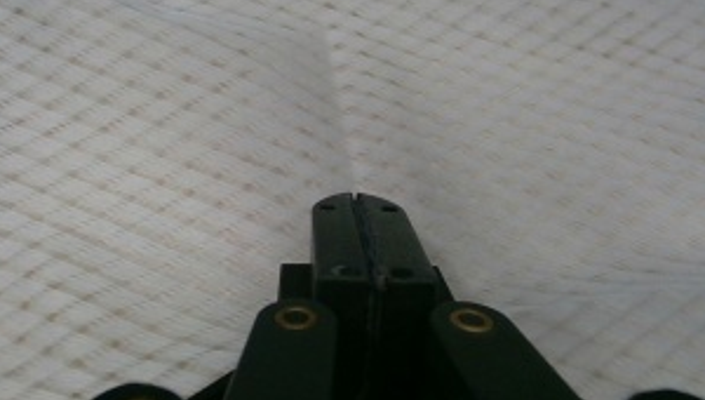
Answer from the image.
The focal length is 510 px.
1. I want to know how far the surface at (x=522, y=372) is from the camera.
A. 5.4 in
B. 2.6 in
B.
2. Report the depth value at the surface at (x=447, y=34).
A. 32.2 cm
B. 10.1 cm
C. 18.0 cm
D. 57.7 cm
C.
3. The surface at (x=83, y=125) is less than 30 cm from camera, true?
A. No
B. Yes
B.
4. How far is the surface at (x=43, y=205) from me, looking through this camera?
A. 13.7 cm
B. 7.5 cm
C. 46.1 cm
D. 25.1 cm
A.
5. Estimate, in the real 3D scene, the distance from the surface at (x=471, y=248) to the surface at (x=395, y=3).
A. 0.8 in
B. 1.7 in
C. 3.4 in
C.
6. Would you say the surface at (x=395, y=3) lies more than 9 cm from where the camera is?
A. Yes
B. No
A.
